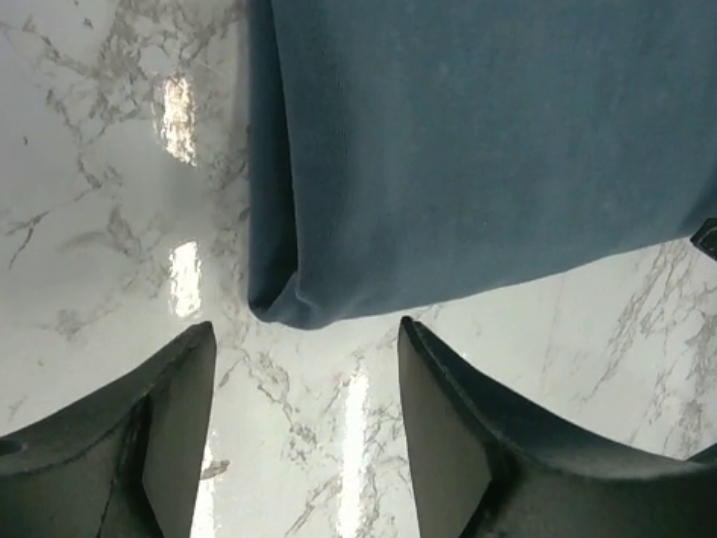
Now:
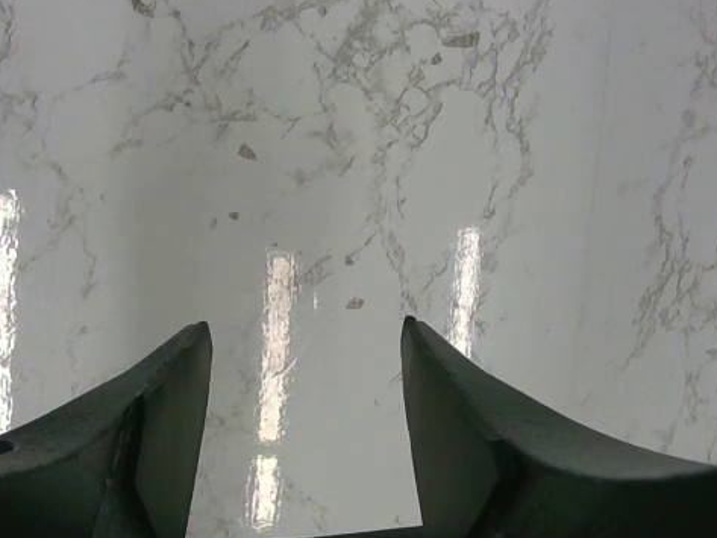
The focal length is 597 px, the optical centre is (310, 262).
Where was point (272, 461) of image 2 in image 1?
out of view
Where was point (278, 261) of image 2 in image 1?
hidden
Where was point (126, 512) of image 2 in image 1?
on the gripper
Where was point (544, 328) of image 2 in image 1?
hidden
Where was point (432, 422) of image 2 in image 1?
on the gripper
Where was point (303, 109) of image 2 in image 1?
[46, 197]
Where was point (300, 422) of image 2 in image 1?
out of view
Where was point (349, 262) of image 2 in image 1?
hidden
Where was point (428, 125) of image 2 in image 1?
hidden
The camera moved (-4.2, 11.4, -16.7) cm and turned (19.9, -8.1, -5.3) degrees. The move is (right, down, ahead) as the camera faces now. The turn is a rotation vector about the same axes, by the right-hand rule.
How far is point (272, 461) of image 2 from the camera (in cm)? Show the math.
In image 1: out of view, so can't triangulate
Estimated depth ≈ 33.3 cm
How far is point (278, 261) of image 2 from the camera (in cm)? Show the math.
In image 1: hidden, so can't triangulate
Estimated depth ≈ 32.3 cm
